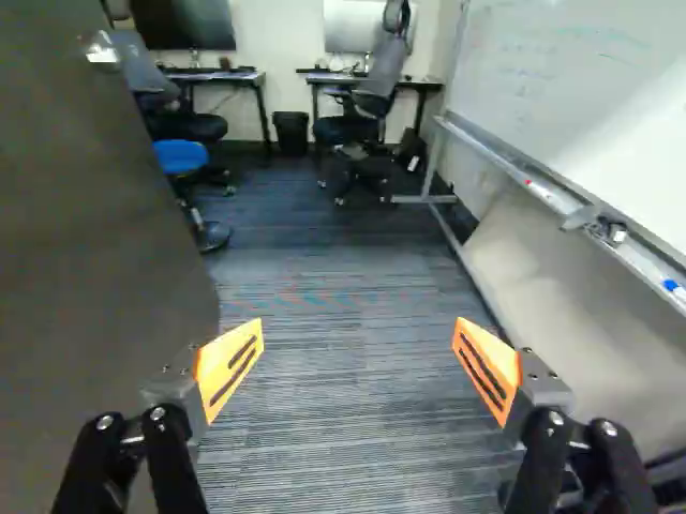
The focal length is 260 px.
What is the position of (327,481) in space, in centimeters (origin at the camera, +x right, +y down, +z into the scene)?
(-7.7, 65.5, 77.3)

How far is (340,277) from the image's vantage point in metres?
1.44

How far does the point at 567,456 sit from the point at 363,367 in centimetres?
101.9

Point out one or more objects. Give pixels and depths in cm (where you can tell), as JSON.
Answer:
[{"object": "chair", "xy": [378, 86]}, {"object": "whiteboard", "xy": [588, 96], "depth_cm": 70.5}, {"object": "dark door", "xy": [97, 235], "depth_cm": 50.4}]

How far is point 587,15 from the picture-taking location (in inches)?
26.92

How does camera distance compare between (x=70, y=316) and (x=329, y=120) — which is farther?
(x=329, y=120)

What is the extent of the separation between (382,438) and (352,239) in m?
1.16

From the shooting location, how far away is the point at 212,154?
9.111ft

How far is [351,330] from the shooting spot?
1.19m

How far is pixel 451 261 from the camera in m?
1.59

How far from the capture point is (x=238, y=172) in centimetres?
245.5

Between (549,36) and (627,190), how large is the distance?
61.5 centimetres

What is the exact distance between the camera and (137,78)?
164.6 cm

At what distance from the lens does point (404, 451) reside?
84.2 centimetres

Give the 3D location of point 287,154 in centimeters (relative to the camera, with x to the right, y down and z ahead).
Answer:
(-73.3, -127.2, 287.5)

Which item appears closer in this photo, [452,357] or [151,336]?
[151,336]

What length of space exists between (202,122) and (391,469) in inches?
93.39

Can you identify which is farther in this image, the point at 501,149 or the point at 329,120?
the point at 329,120
